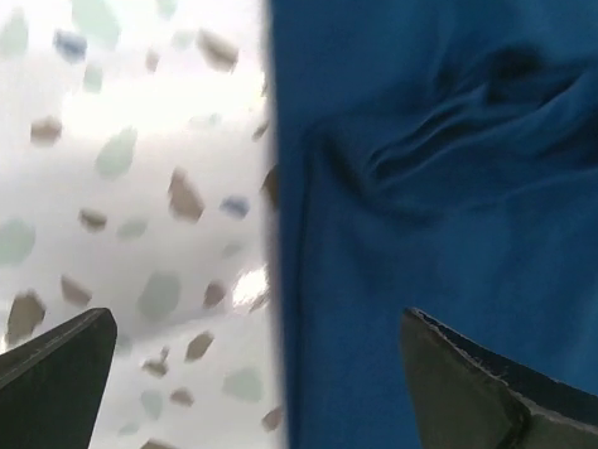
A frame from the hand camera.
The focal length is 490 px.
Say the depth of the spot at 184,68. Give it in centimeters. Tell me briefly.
The spot at 184,68 is at a depth of 19 centimeters.

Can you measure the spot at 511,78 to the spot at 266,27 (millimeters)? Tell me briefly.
The spot at 511,78 and the spot at 266,27 are 114 millimeters apart.

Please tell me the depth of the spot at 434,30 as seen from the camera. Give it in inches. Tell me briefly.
Relative to the camera, the spot at 434,30 sits at a depth of 8 inches.

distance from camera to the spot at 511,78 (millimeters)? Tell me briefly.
Looking through the camera, the spot at 511,78 is about 227 millimeters away.

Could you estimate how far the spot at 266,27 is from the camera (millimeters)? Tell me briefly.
The camera sees the spot at 266,27 at a depth of 200 millimeters.

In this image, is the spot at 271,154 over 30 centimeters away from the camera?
Nope.

